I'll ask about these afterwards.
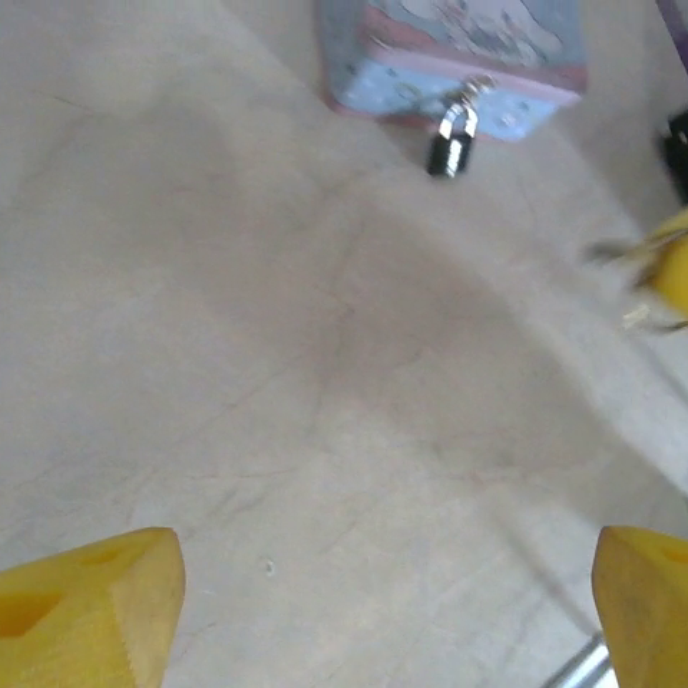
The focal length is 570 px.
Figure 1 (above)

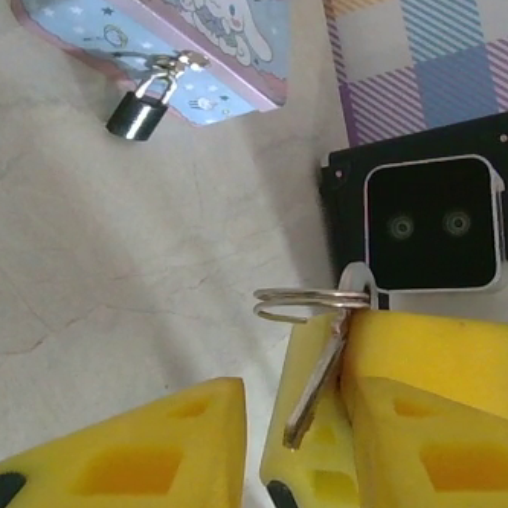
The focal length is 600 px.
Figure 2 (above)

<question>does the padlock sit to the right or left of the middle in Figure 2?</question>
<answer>Left.</answer>
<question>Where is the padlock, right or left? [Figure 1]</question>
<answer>Right.</answer>
